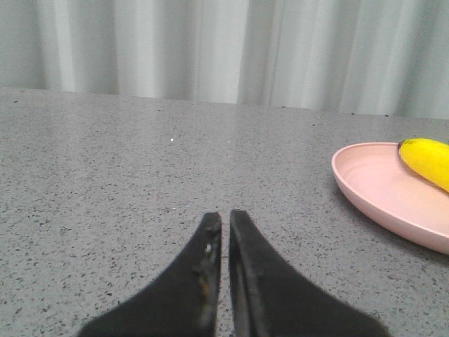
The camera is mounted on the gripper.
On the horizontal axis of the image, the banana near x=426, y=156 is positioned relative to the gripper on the right.
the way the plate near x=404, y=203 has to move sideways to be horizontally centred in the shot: left.
